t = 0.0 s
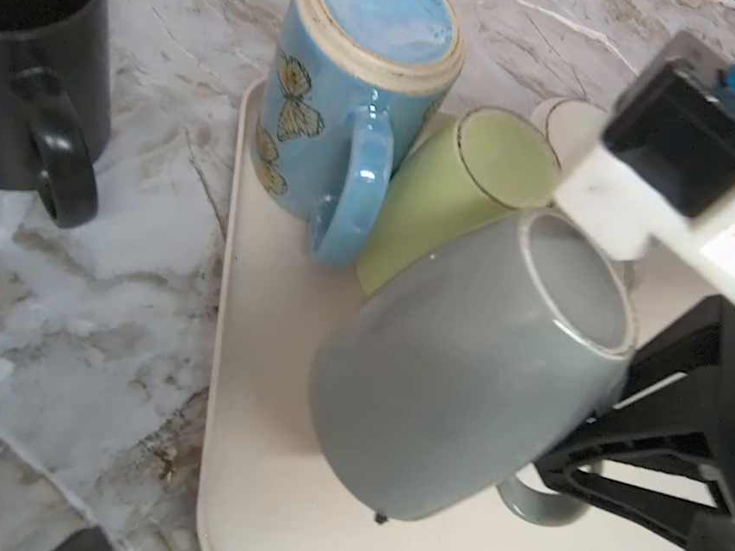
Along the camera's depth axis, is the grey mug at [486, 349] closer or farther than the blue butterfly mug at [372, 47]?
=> closer
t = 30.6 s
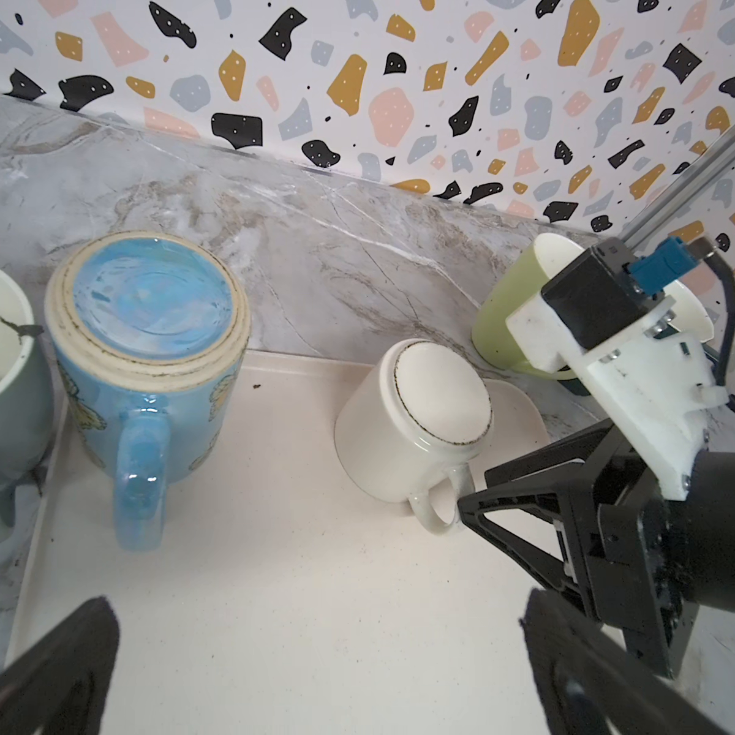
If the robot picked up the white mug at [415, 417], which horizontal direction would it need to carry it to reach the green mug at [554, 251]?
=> right
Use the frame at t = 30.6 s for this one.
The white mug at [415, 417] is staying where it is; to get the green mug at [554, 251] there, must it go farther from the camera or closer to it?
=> closer
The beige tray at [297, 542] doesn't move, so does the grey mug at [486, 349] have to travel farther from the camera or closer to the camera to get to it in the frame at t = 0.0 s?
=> farther
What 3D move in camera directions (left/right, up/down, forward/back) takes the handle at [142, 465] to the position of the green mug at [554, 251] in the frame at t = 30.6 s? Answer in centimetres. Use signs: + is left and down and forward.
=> (-27.5, -14.0, +20.4)
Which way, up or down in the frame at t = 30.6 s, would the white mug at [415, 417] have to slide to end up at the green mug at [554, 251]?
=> up
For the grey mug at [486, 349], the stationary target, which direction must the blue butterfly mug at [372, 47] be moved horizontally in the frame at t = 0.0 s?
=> right
